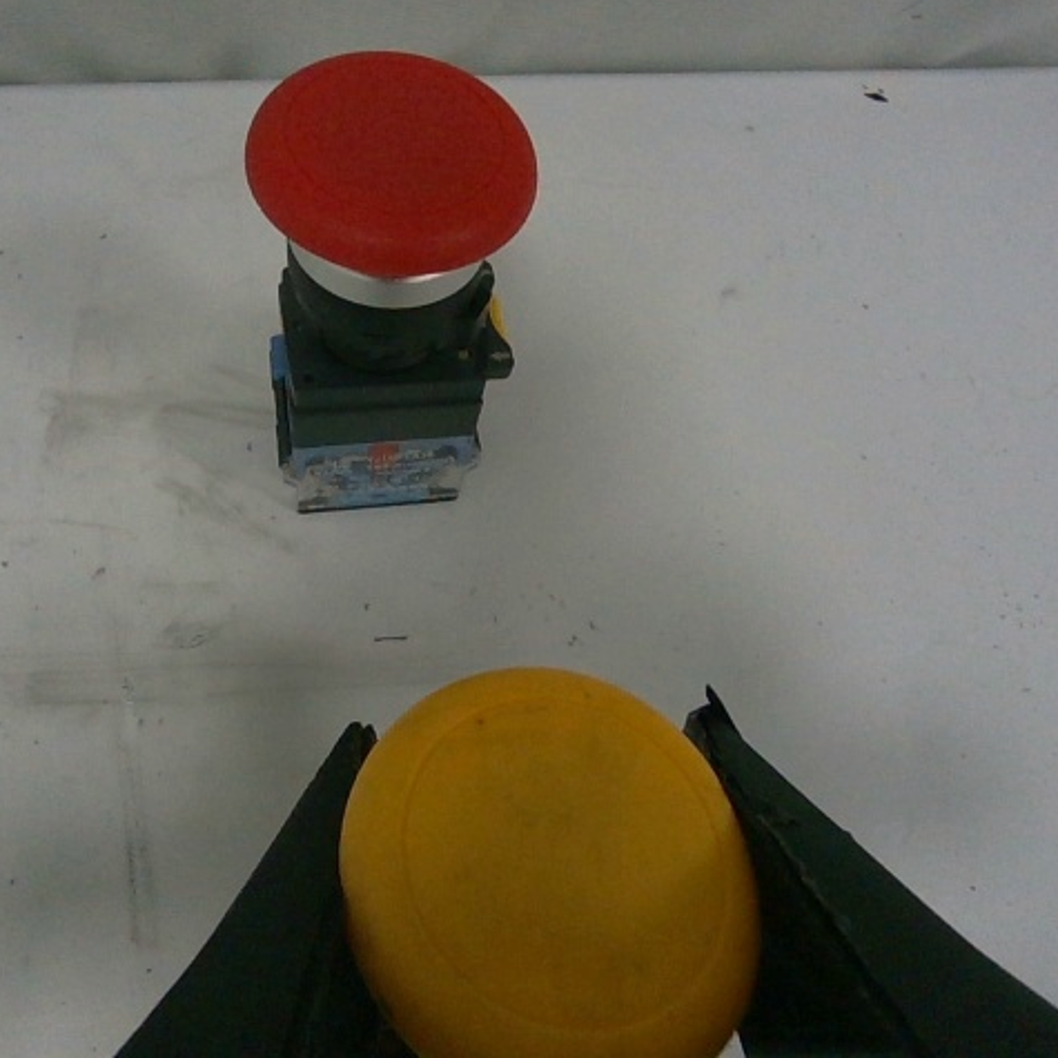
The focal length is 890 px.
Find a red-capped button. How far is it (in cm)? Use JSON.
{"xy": [388, 161], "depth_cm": 11.3}
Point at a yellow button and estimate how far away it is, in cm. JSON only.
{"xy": [546, 874], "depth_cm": 7.1}
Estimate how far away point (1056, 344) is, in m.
0.216
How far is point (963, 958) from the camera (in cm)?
6.2
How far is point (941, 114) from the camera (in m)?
0.248
